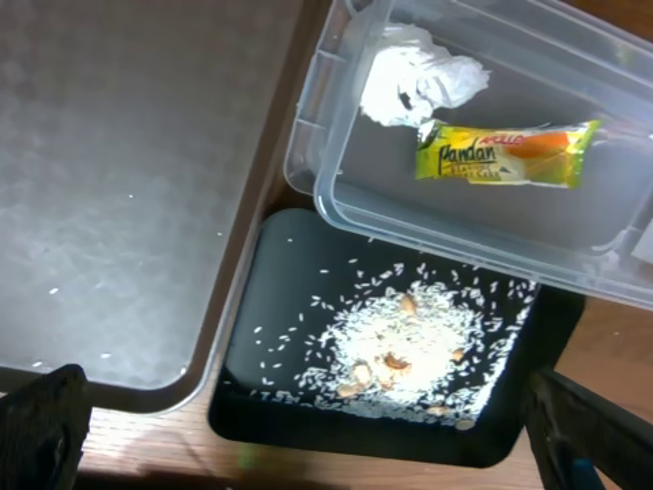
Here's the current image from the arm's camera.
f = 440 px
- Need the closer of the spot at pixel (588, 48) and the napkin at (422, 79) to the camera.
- the napkin at (422, 79)
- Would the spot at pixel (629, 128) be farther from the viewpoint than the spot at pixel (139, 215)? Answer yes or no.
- yes
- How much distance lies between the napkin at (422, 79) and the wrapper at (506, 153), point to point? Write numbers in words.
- ten centimetres
